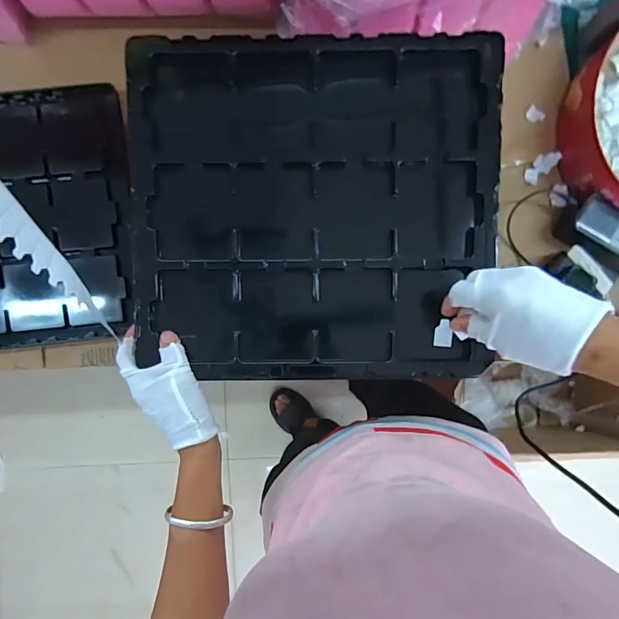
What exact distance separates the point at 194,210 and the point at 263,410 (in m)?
1.023

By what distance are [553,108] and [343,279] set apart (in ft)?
1.481

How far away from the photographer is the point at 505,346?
371 millimetres

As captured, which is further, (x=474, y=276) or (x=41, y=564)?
(x=41, y=564)

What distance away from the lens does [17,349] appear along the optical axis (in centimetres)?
59.2

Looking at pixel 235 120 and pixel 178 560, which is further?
pixel 235 120

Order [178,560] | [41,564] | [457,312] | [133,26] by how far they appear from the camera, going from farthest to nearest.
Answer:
[41,564] > [133,26] > [457,312] > [178,560]

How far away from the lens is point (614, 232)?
2.012 feet

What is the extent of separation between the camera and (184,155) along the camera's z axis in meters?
0.447

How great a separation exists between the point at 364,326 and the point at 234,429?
1003 millimetres

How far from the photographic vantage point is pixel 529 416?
4.416 ft

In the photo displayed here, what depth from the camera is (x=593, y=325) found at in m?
0.326

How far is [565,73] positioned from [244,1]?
45.6 cm

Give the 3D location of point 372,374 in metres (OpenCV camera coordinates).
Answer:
(0.064, 0.071, 0.431)

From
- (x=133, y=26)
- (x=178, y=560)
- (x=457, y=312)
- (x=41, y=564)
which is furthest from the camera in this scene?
(x=41, y=564)

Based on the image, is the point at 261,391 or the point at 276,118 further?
the point at 261,391

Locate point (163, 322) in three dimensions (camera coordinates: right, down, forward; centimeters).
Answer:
(-15.4, 1.7, 43.4)

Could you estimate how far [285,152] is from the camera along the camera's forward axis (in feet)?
1.467

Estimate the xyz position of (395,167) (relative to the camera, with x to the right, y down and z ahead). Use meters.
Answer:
(0.084, -0.138, 0.452)

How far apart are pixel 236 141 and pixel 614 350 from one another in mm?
385

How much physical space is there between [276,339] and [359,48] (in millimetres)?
297

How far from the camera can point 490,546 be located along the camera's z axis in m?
0.203

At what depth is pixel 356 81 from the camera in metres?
0.459
